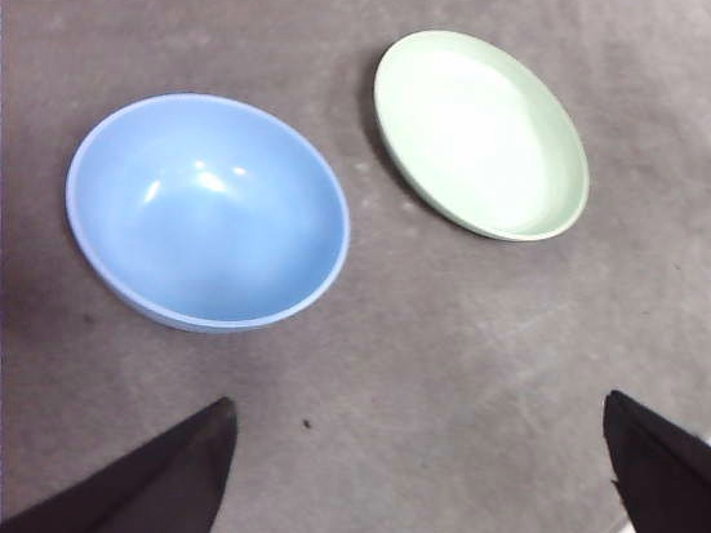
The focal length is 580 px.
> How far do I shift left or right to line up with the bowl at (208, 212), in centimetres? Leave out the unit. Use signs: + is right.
-12.5
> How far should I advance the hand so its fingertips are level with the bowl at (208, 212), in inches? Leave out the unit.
8.9
